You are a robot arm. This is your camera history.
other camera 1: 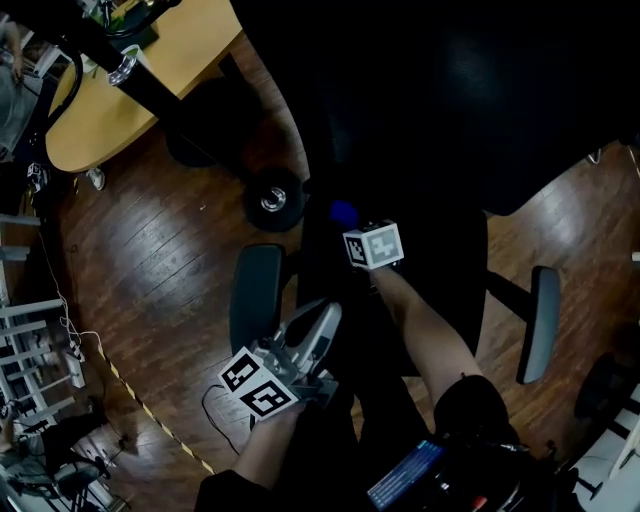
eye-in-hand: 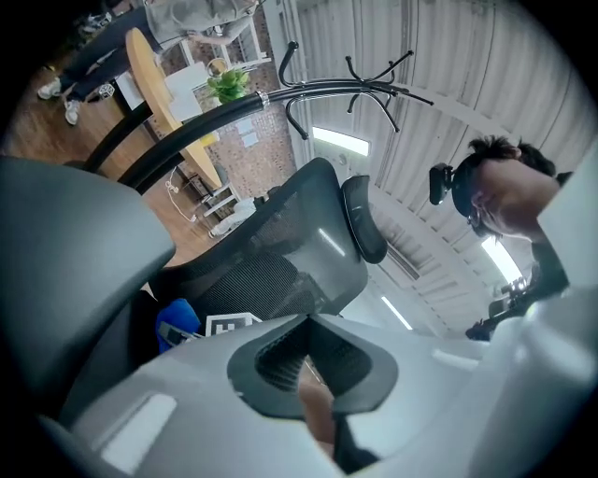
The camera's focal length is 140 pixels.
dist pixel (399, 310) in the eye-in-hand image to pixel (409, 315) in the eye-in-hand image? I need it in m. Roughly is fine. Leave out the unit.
0.3
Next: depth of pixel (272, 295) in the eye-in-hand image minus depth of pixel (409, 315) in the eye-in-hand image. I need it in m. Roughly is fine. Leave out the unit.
-2.3
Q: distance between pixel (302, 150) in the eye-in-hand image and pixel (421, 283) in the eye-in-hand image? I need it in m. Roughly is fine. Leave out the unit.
3.7
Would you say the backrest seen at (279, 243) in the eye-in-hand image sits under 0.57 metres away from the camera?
Yep
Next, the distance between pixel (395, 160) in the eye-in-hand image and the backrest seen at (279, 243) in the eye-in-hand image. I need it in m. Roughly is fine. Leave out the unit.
2.2
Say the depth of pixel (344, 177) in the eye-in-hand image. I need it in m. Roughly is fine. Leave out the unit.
2.5
